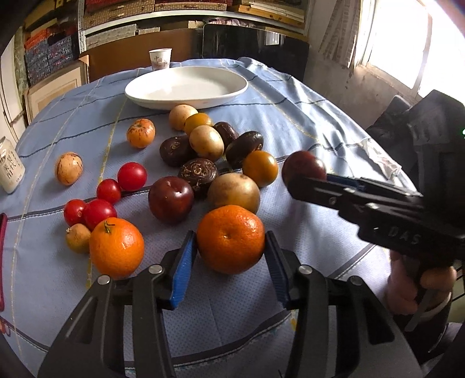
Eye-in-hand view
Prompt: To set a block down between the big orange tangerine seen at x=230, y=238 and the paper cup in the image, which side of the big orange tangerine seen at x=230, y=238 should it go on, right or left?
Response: left

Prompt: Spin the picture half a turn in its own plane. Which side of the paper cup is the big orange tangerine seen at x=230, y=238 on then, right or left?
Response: left

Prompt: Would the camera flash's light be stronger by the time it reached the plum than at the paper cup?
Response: yes

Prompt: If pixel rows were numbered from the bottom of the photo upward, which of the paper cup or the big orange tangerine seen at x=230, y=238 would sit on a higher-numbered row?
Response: the paper cup

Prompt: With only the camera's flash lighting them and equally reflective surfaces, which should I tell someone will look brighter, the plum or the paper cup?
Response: the plum

